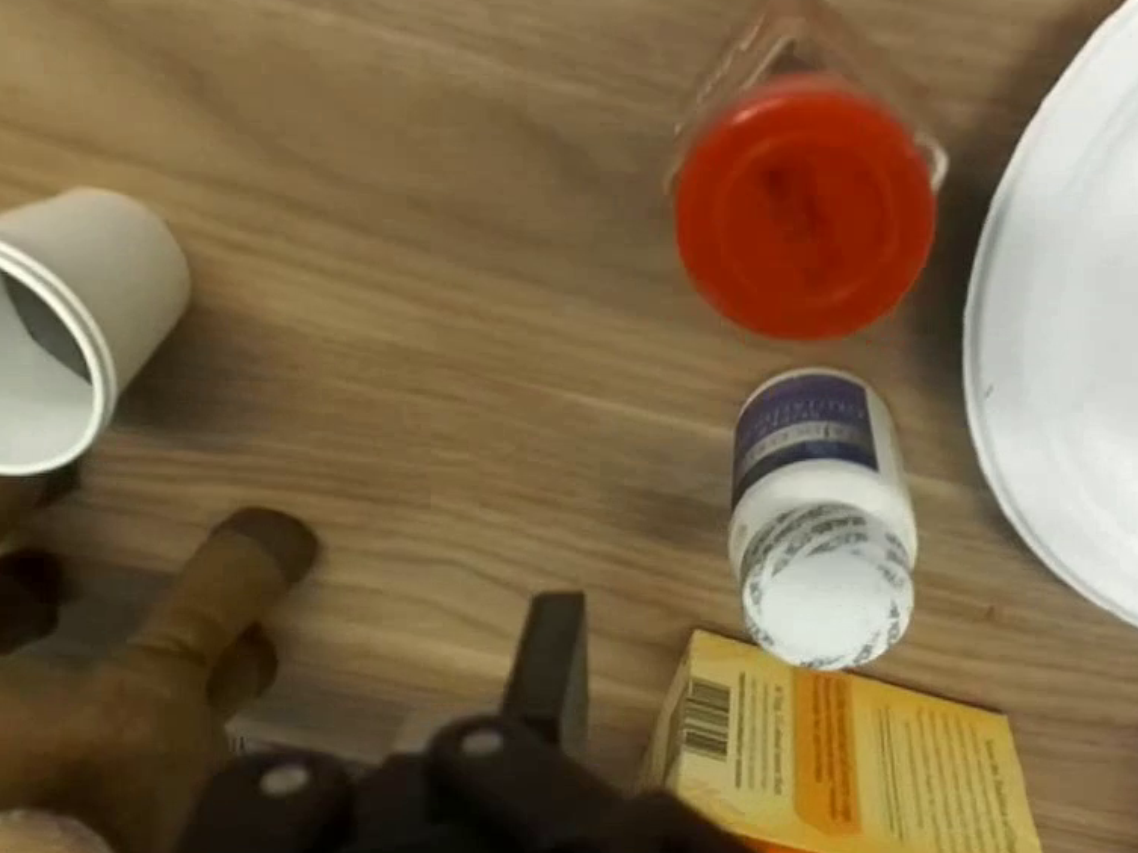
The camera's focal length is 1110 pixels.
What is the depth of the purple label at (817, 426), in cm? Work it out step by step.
Real span ≈ 3.6 cm
Endpoints: (734, 448), (868, 414)
Span in the image = √((868 − 734)² + (448 − 414)²) = 138 px
Depth = focal length × real span ÷ span in the image = 1110 × 3.6 ÷ 138 = 29.0 cm
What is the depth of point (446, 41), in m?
0.28
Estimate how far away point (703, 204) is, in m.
0.18
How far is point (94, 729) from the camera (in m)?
0.27
